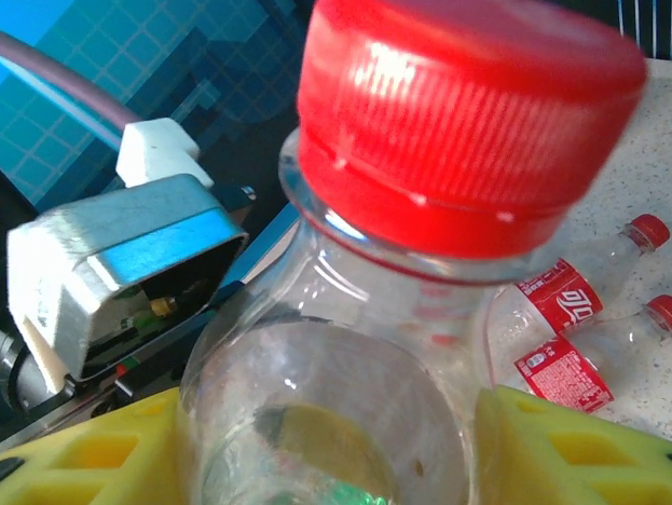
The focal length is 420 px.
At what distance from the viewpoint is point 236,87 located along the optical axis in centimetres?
63.3

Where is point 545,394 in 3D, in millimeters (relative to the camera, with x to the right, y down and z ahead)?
(161, 109, 322)

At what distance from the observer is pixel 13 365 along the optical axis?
15.1cm

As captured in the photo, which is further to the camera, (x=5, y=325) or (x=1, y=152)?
(x=1, y=152)

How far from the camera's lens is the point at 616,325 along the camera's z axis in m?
0.34

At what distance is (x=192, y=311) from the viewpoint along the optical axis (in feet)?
0.47

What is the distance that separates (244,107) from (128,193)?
1.979 ft

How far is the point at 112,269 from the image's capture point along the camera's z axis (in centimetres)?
8.3

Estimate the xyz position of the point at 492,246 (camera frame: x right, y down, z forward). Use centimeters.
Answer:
(2.2, -0.1, 6.0)

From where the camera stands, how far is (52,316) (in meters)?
0.10

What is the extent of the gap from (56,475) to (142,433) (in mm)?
14

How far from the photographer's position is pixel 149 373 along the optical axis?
131 mm

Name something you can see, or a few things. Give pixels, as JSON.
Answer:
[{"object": "clear bottle", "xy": [344, 358]}]

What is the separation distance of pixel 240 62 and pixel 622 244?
0.54 metres

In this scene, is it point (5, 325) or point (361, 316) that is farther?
point (5, 325)

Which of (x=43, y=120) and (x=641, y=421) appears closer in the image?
(x=641, y=421)

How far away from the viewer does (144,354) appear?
13.6 cm

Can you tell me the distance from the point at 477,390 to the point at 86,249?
81 millimetres
